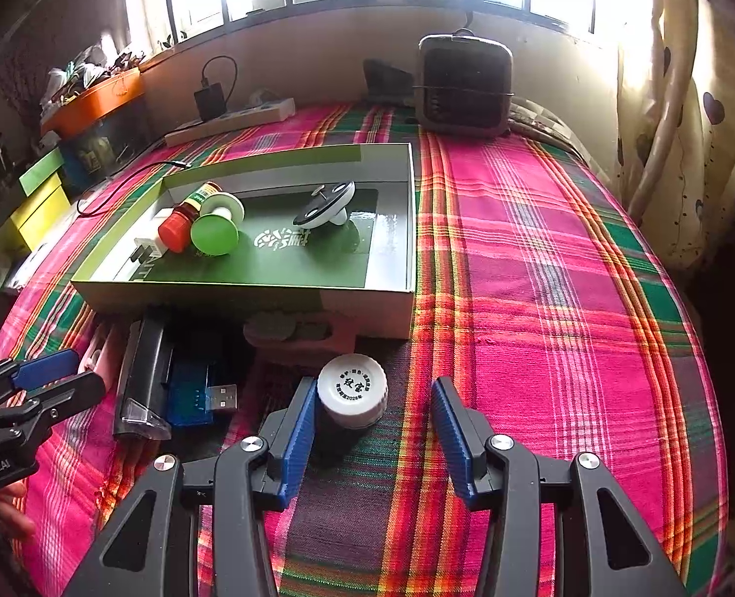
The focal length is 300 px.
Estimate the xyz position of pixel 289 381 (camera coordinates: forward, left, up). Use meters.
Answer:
(0.133, 0.036, -0.038)

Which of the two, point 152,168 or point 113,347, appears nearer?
point 113,347

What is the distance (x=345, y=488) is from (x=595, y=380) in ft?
0.429

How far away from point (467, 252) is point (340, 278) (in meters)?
0.080

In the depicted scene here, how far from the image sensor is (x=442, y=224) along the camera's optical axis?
0.658 feet

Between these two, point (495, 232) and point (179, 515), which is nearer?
point (179, 515)

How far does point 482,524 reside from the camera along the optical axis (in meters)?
0.085

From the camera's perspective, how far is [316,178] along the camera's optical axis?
0.233 meters

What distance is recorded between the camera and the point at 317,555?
0.082m

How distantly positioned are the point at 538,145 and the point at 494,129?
82 millimetres

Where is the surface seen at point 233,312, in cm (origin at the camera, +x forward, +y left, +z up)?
(13.8, 6.5, -0.6)

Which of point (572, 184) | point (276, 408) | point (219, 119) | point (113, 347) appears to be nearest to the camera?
point (276, 408)

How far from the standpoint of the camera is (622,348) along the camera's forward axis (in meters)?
0.127

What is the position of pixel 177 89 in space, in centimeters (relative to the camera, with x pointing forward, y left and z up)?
(45.0, 41.9, 46.5)

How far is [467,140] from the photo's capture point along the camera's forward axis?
12.57 inches

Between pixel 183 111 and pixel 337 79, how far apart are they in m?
0.360

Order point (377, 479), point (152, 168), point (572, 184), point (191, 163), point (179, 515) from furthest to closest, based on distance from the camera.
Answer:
1. point (152, 168)
2. point (191, 163)
3. point (572, 184)
4. point (377, 479)
5. point (179, 515)

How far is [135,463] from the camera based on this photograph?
0.102 metres

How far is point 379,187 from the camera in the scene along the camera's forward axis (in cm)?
22.8

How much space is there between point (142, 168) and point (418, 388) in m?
0.554

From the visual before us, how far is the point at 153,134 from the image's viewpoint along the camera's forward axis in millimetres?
523

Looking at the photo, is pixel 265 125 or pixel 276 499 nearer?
pixel 276 499

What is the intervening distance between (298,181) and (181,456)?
0.215 m
